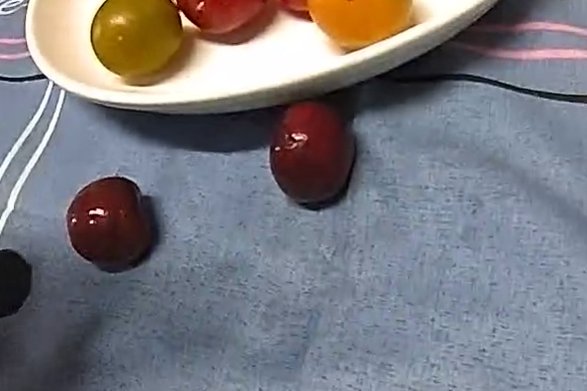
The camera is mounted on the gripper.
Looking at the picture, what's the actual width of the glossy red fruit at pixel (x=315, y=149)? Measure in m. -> About 0.026 metres
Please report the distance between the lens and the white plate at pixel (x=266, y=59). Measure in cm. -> About 23.4 centimetres
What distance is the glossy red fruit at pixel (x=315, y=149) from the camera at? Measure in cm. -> About 18.6 centimetres
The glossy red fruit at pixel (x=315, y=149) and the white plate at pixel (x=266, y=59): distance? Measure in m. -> About 0.071 metres
